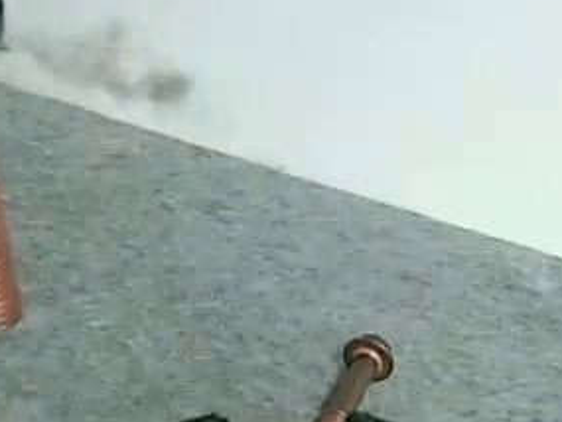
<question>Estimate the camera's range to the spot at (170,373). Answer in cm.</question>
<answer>33.1 centimeters</answer>
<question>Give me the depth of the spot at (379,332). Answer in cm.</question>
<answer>37.7 centimeters</answer>
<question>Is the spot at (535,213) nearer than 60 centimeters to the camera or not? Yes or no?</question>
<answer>yes</answer>
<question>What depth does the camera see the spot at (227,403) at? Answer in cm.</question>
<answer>32.1 centimeters</answer>
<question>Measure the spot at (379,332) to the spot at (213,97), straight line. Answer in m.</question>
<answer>0.196 meters</answer>
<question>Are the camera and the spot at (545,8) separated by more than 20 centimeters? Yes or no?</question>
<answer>yes</answer>
